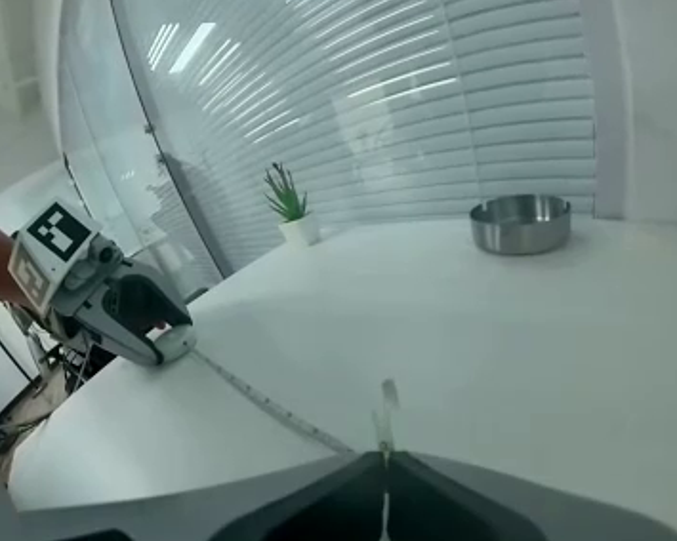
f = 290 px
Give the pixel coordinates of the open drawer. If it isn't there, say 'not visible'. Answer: not visible
How far does the tape lie from the point of view of this shot? If it isn't there, say 'not visible'. Answer: Roughly 195 mm from the viewpoint.
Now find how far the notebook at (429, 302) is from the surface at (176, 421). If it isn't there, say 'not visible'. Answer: not visible
